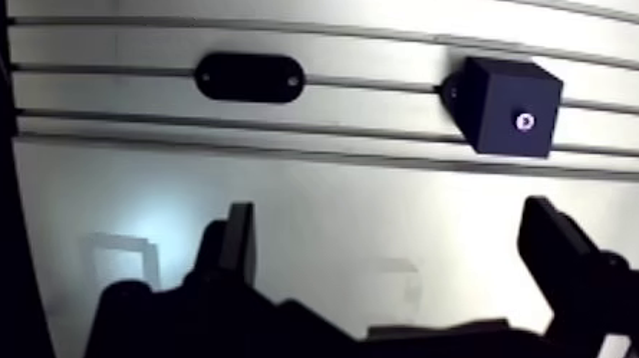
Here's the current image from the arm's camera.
Looking at this photo, what's the depth of the surface at (118, 82)? Answer in m.
Answer:
0.520
the depth at the dark blue cube at (509, 107)? Answer in m.
Answer:
0.462
Length of the straight line joining the surface at (434, 148) and the surface at (145, 16)? Answer in m.
Answer:
0.315
Distance, the surface at (470, 219) to the dark blue cube at (509, 107)? Answer in m.
Answer:
0.158
the depth at the surface at (253, 108)? Answer in m.
Answer:
0.534
What's the z-distance of the surface at (434, 148) from the camera? Answer in m.
Answer:
0.555
